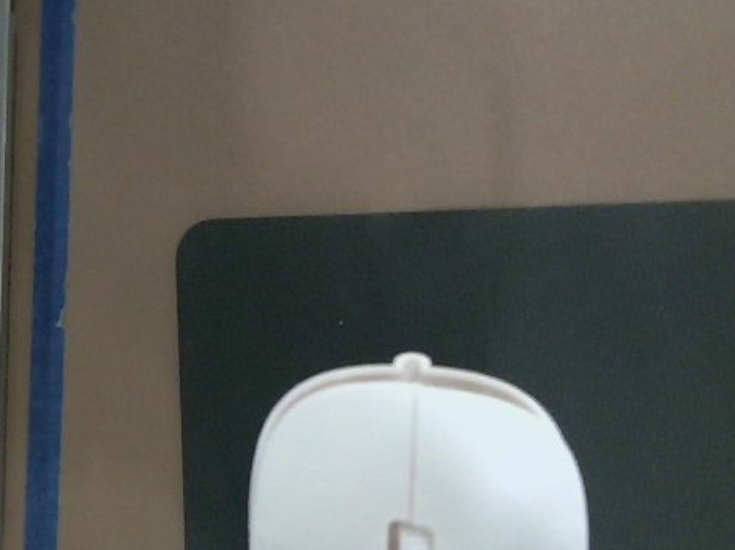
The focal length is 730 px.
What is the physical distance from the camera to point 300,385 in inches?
8.38

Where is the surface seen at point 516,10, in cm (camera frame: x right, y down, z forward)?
(4.2, -7.5, 21.0)

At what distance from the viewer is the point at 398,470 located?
13.4 cm

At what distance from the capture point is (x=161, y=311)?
208 mm

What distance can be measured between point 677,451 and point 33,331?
0.609 feet

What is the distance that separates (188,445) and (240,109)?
97 mm

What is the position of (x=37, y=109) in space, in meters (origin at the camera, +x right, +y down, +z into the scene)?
(-0.095, -0.048, 0.209)

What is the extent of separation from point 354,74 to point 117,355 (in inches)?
4.13

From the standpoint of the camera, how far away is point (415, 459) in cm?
13.5

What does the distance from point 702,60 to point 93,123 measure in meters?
0.174

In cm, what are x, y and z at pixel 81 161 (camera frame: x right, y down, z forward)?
(-8.2, -3.3, 20.9)

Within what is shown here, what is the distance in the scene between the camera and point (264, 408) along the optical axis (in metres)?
0.207

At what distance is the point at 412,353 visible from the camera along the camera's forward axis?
20.7 centimetres

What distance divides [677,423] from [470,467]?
97 millimetres

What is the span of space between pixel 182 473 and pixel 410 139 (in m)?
0.116

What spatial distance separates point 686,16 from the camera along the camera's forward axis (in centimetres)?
21.0

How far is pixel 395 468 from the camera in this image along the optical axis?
0.441 feet

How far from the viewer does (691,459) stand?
206 mm
